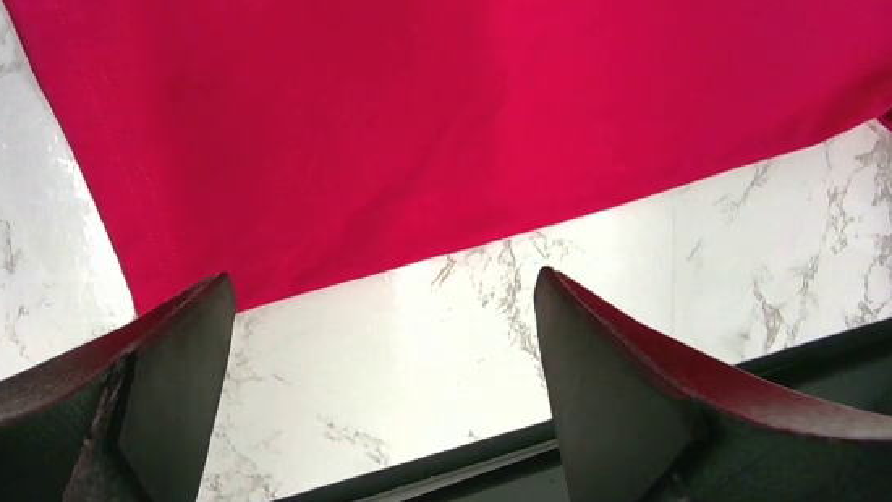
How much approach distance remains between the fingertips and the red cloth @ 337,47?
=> Around 0.139 m to go.
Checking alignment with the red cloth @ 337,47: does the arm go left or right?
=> For the red cloth @ 337,47, it's left.
